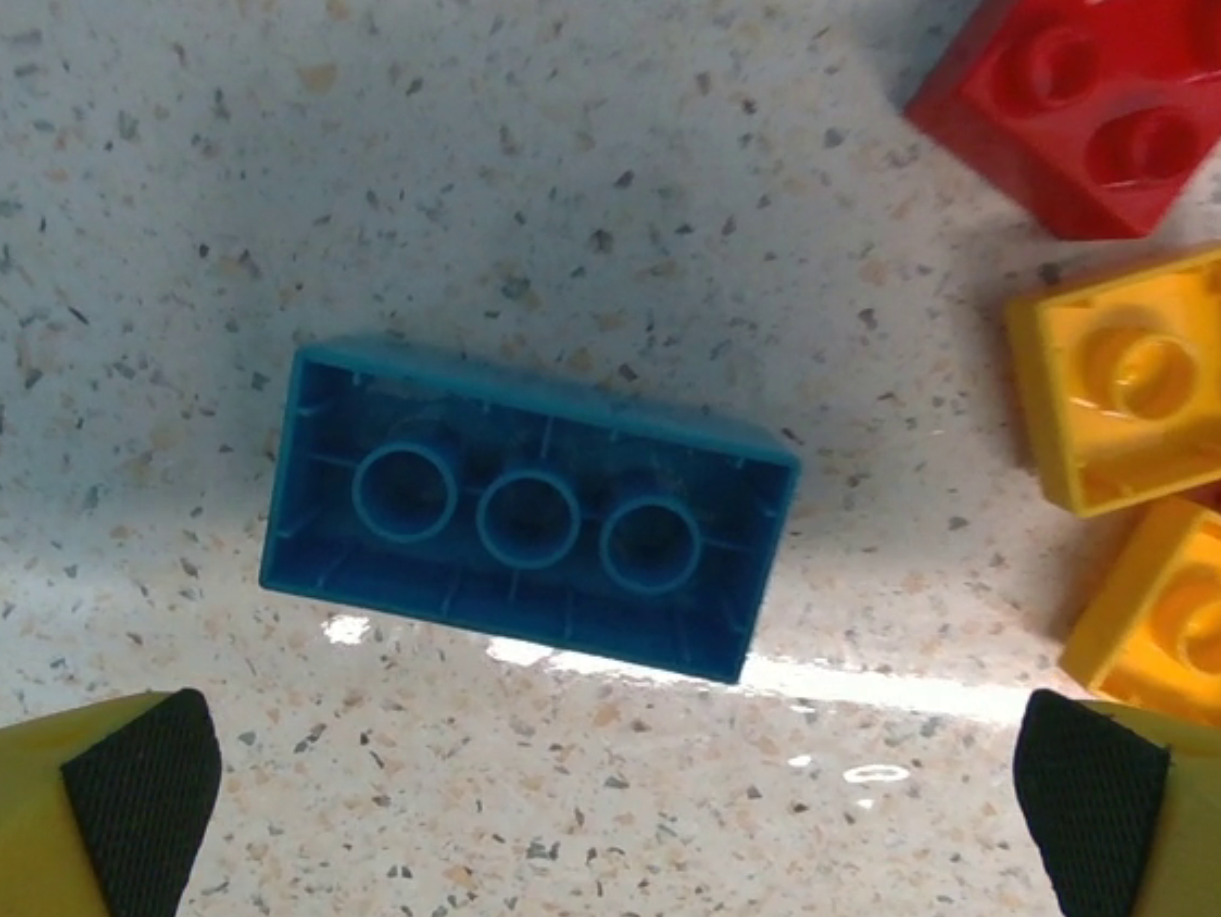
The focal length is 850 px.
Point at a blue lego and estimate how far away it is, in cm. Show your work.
Location: (459, 494)
Edges: (281, 455), (771, 555)
Apparent size = sqrt((771 - 281)**2 + (555 - 455)**2) = 500 px
Real size ~ 6.4 cm
Depth = focal length * real size / apparent size = 850 * 6.4 / 500 = 10.9 cm
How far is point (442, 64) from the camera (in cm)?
11.8
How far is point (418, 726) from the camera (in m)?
0.14
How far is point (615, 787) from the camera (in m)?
0.14
